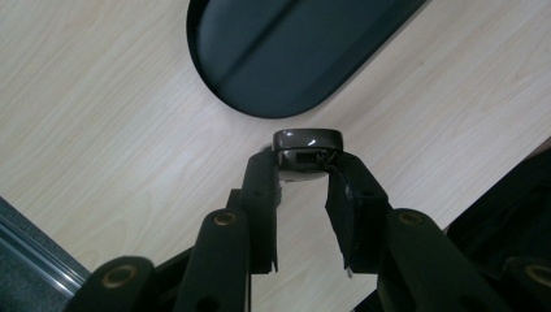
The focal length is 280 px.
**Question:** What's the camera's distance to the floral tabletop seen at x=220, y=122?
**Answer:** I can't find the floral tabletop in this picture.

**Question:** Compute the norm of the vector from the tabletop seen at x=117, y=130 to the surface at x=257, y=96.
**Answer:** 147 mm

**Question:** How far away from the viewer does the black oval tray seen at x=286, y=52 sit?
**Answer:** 276 mm

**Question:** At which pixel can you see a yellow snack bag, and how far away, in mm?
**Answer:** I can't find the yellow snack bag in this picture.

